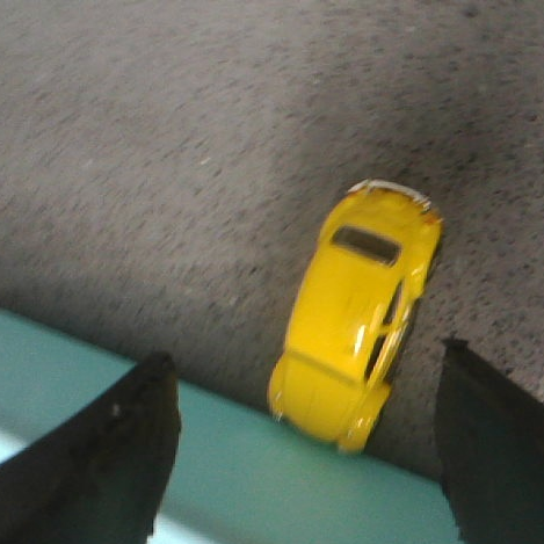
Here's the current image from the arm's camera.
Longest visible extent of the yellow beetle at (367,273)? 0.104 meters
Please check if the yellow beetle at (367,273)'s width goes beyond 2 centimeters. yes
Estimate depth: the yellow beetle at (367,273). 0.203 meters
